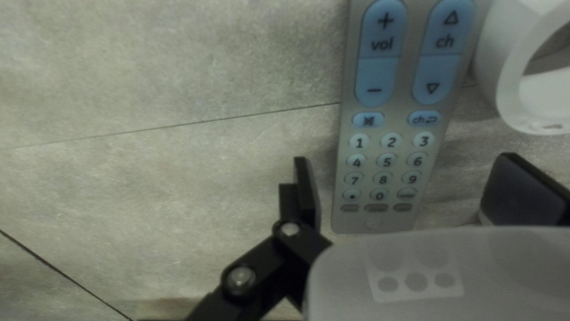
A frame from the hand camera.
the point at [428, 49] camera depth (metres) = 0.12
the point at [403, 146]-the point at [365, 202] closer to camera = point at [403, 146]
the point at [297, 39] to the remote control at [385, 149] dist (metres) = 0.06
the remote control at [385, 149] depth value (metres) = 0.15
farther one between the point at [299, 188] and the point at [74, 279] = point at [74, 279]
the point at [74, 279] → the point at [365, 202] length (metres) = 0.30
